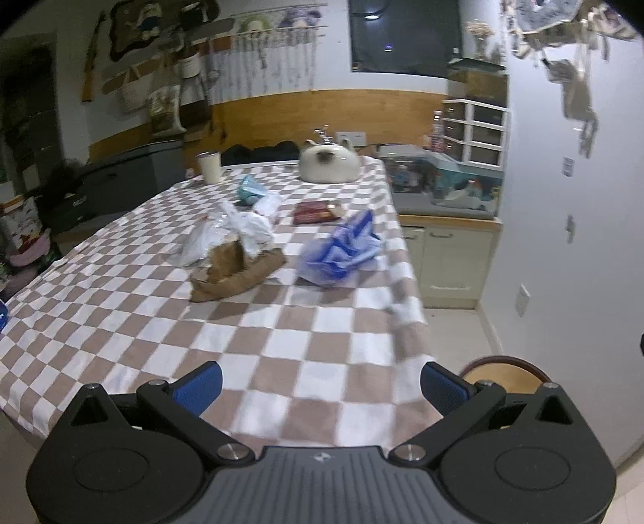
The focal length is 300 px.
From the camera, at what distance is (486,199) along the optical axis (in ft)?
3.816

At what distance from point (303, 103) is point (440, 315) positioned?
1.415 meters

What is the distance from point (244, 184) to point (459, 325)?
1212mm

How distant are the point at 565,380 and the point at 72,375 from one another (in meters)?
1.094

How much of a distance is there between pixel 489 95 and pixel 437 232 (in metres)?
0.678

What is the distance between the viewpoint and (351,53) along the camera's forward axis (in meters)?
1.323

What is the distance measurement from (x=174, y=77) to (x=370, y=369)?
6.964ft

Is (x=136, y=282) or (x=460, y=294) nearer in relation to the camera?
(x=136, y=282)

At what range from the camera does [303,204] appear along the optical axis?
536 mm

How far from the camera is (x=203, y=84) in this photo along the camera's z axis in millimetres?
1446

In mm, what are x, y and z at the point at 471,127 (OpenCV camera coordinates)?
(621, -688, 990)

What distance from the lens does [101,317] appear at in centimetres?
31.6

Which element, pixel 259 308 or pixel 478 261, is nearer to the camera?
pixel 259 308

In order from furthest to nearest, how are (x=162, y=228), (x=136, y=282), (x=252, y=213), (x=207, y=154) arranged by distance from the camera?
(x=207, y=154)
(x=162, y=228)
(x=252, y=213)
(x=136, y=282)

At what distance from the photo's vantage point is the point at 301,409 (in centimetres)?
21.2

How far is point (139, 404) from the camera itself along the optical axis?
0.081 metres

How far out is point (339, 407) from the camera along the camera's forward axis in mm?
212

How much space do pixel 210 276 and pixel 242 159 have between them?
1.279m

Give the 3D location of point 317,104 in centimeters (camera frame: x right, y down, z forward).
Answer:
(-2.2, -110.2, 150.1)

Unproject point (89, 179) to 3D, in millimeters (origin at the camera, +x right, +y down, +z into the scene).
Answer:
(-1570, -778, 1479)

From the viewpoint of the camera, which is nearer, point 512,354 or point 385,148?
point 512,354

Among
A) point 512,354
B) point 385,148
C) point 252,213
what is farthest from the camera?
point 385,148

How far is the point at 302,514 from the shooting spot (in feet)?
0.139
